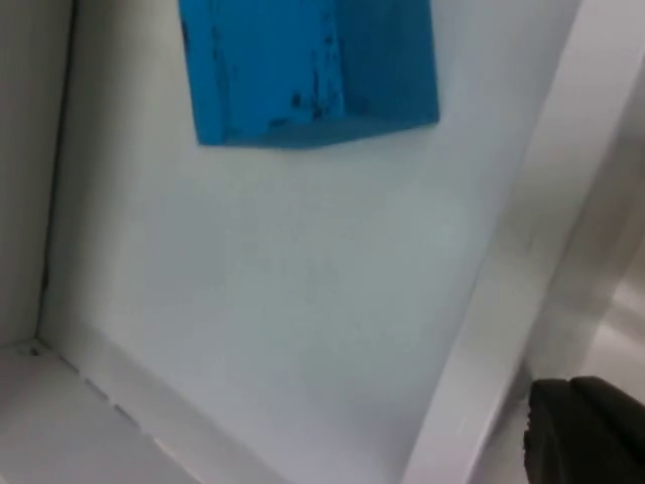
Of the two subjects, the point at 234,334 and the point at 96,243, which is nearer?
the point at 234,334

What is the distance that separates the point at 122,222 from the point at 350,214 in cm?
12.3

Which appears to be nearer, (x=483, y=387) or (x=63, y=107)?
(x=483, y=387)

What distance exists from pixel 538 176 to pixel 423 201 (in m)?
0.089

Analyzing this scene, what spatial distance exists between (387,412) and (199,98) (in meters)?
0.115

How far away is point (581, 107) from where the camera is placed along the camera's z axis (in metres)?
0.094

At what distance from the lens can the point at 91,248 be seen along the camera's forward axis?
0.957ft

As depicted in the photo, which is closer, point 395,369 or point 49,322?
point 395,369

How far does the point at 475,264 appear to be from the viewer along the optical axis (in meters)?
0.178

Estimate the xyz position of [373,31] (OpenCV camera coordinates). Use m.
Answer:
(0.011, -0.054, 0.150)

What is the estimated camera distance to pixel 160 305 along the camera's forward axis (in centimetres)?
27.1

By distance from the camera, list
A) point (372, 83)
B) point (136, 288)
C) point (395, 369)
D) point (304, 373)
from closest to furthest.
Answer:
point (372, 83) < point (395, 369) < point (304, 373) < point (136, 288)

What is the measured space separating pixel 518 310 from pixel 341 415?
125 millimetres

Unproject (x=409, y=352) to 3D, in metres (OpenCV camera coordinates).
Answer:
(0.026, 0.031, 0.195)

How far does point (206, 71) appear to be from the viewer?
0.531 ft

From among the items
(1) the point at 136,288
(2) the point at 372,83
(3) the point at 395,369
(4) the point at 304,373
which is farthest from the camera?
(1) the point at 136,288

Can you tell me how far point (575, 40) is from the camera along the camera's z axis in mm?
93

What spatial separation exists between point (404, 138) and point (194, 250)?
0.109 metres

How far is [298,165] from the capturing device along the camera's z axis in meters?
0.218

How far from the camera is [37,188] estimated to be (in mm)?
286

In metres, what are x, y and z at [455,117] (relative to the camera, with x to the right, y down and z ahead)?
(0.037, -0.039, 0.178)

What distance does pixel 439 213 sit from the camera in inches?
7.23

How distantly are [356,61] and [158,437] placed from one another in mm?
204
